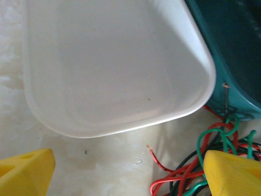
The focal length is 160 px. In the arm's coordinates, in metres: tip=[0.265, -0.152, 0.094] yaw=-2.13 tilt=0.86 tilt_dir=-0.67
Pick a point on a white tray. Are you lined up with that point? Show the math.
White tray: pixel (114, 61)
Where the gripper would land if it went straight down: (118, 161)
Gap right in the image: about -0.010 m
Gap up in the image: about 0.123 m
Image right, in the arm's axes = (cos(yaw), sin(yaw)) = (cos(-2.13), sin(-2.13)) = (-0.531, -0.848)
Image up, in the arm's axes = (-sin(yaw), cos(yaw)) = (0.848, -0.531)
Move = gap right * image right + gap up * image up = -0.010 * (-0.531, -0.848) + 0.123 * (0.848, -0.531) = (0.110, -0.057) m
New position = tip + move = (0.265, -0.152) + (0.110, -0.057) = (0.375, -0.209) m
Length of the move = sqrt(0.110^2 + (-0.057)^2) = 0.124 m
Lined up (within 0.02 m)? 0.124 >= 0.02, so no
